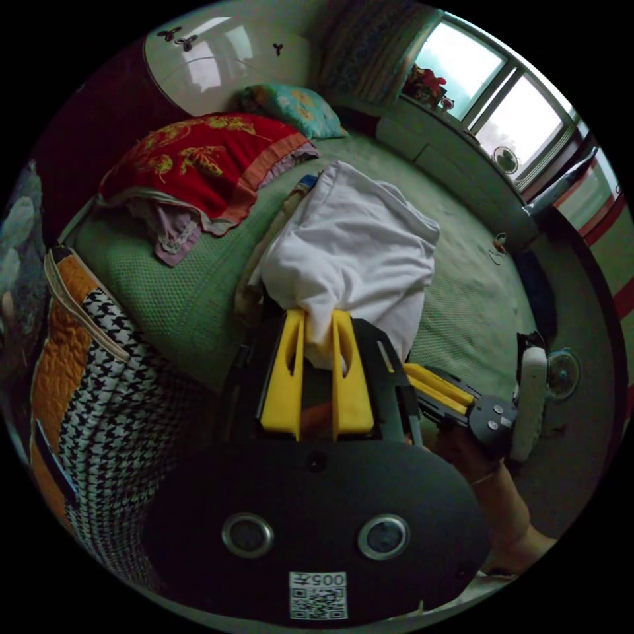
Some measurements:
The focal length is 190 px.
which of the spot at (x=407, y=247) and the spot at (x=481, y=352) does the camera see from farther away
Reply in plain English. The spot at (x=481, y=352) is the more distant one.
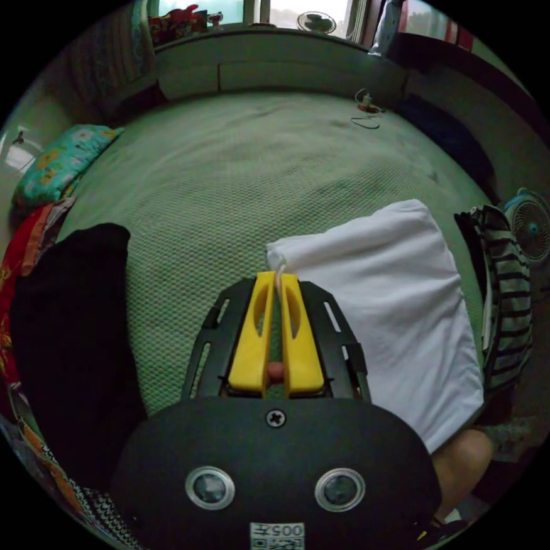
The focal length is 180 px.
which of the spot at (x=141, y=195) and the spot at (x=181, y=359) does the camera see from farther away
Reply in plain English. The spot at (x=141, y=195) is the more distant one.
